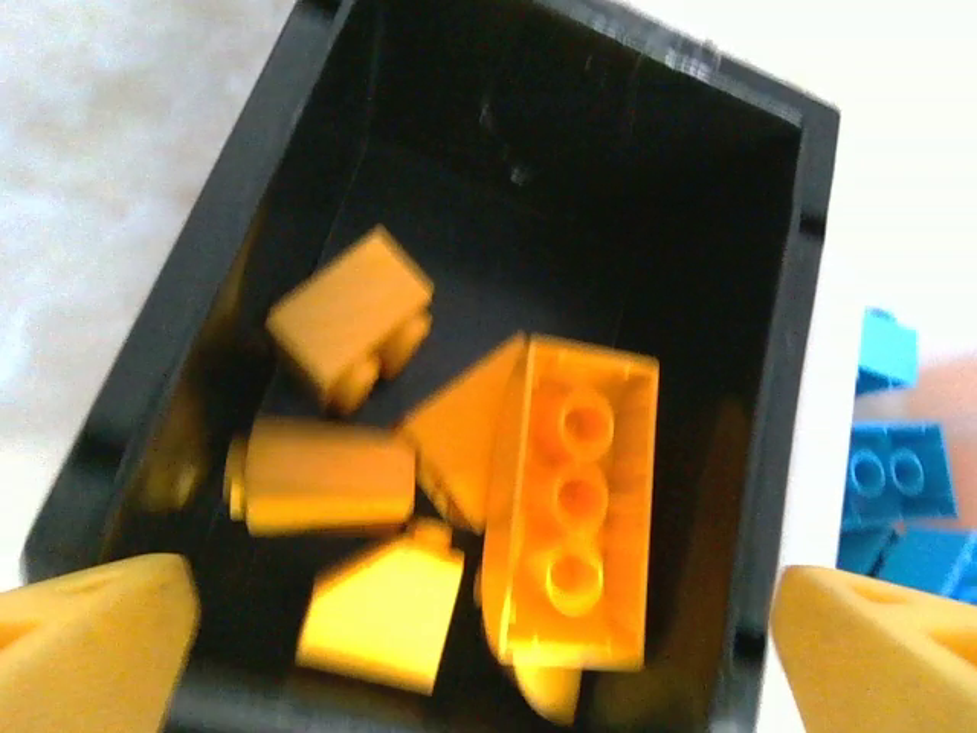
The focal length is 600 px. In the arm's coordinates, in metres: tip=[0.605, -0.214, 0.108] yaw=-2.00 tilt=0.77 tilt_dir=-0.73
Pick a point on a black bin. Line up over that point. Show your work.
Black bin: pixel (794, 306)
Going straight down, the gripper lands at: (424, 573)
Error right in the picture ≈ 0.067 m
Error up in the picture ≈ 0.055 m
Picture right, in the arm's axes = (cos(yaw), sin(yaw)) = (cos(-2.00), sin(-2.00)) = (-0.416, -0.909)
Picture up, in the arm's axes = (-sin(yaw), cos(yaw)) = (0.909, -0.416)
Move = error right × picture right + error up × picture up = 0.067 × (-0.416, -0.909) + 0.055 × (0.909, -0.416) = (0.022, -0.084) m
Goal = tip + move = (0.605, -0.214) + (0.022, -0.084) = (0.627, -0.298) m
Distance to move = √(0.022² + (-0.084)²) = 0.087 m
Lined up already (within 0.02 m)? 0.087 ≥ 0.02, so no
